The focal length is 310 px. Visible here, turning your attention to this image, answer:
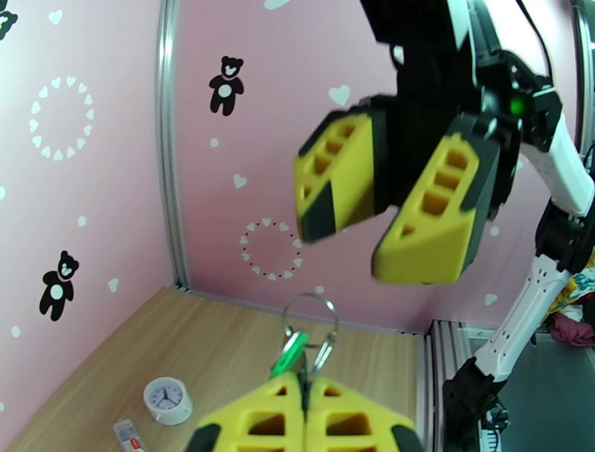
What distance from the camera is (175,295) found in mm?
799

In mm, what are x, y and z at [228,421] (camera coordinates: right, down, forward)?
(-18, 44, 61)

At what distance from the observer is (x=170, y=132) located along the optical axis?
29.21 inches

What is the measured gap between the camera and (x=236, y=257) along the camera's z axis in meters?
0.836

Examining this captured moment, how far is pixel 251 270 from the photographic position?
2.752ft

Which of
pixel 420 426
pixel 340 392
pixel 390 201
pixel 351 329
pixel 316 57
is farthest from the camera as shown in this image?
pixel 351 329

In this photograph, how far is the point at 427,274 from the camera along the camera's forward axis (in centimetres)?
10.0

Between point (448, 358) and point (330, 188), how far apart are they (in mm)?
637

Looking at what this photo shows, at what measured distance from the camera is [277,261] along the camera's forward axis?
2.635 ft

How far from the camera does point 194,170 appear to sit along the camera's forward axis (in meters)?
0.775

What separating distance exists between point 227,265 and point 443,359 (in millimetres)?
614

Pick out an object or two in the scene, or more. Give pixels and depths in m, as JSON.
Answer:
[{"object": "small white round clock", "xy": [168, 400], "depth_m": 0.448}]

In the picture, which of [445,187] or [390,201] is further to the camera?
[390,201]

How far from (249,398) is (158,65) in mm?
852

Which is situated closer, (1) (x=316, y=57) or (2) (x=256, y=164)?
(1) (x=316, y=57)

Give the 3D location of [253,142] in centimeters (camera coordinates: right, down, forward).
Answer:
(-11.9, -21.1, 70.4)

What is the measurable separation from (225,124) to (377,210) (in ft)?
2.088

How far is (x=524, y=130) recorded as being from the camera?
7.02 inches
